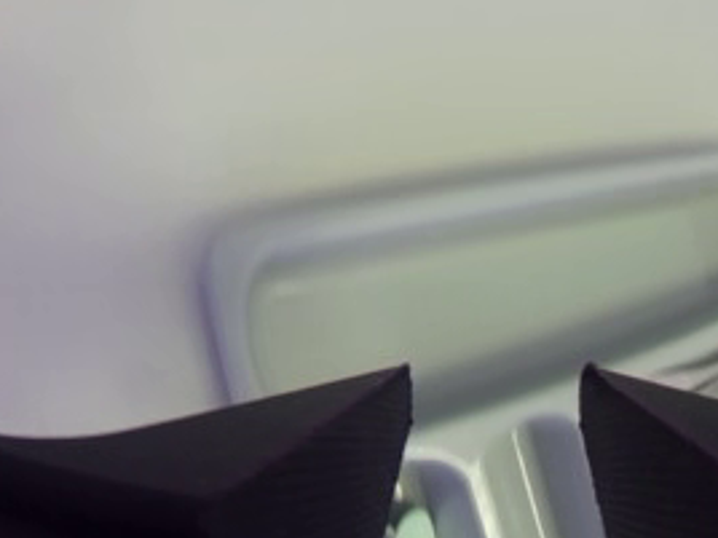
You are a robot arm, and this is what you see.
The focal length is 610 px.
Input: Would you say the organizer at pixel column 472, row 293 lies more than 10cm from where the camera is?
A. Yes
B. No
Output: A. Yes
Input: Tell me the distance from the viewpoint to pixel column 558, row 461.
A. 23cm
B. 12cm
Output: A. 23cm
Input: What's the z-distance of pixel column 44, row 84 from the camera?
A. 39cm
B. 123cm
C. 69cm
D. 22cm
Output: D. 22cm
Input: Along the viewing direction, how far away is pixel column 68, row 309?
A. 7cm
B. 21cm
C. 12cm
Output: B. 21cm
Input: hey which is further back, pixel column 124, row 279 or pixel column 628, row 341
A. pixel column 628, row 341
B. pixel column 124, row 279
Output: A. pixel column 628, row 341
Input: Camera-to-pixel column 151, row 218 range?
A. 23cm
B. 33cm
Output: A. 23cm
